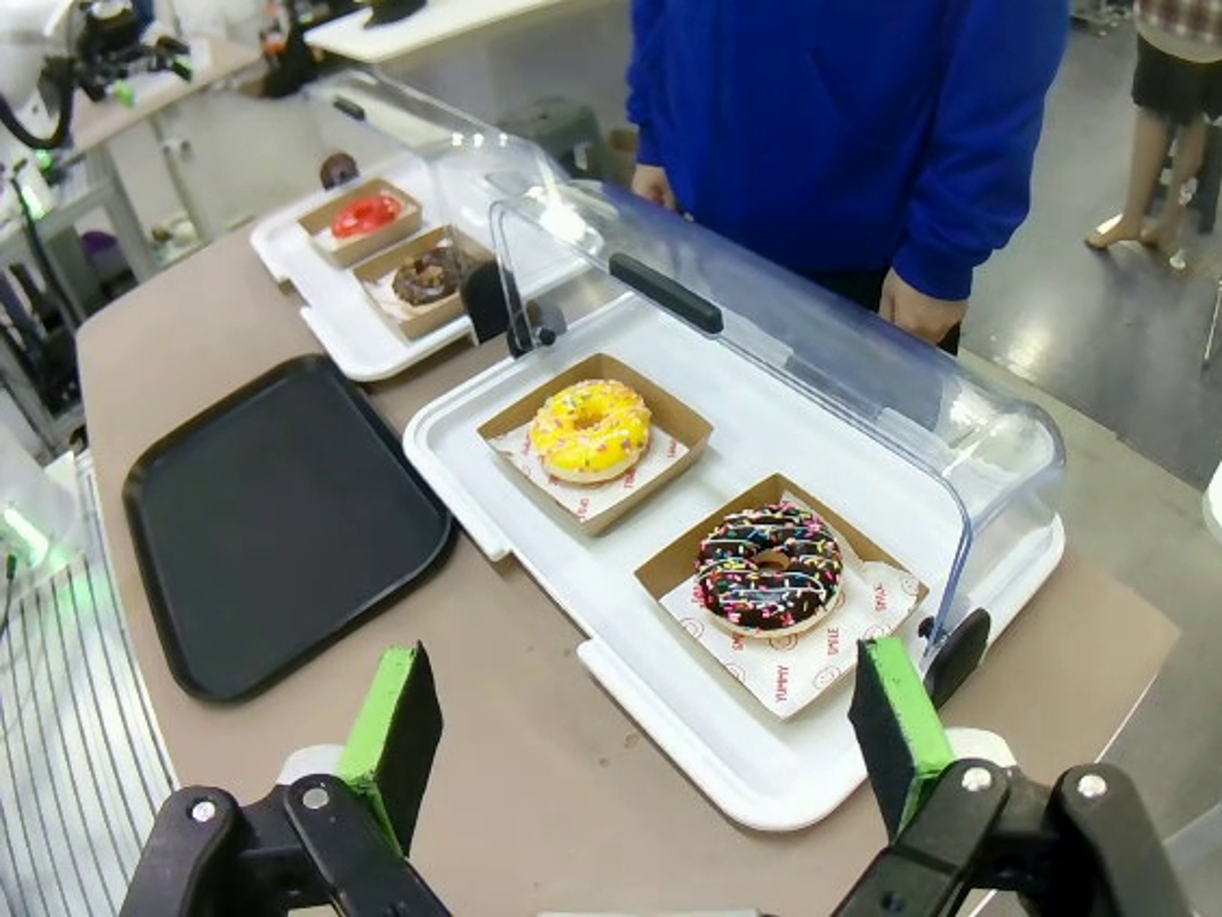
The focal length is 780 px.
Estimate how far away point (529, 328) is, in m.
0.653
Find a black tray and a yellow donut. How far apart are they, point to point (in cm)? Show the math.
Black tray: pixel (282, 514), depth: about 59.8 cm
Yellow donut: pixel (590, 430), depth: about 58.6 cm
Gap in the image plane: about 28.1 cm
Depth gap = 59.8 - 58.6 = 1.2 cm
Straight-line distance = sqrt(gap in the image plane^2 + depth gap^2) = sqrt(28.1^2 + 1.2^2) = 28.1 cm
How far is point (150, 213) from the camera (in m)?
2.669
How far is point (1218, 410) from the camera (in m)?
1.690
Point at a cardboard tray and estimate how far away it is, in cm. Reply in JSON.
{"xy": [672, 412], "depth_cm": 60.1}
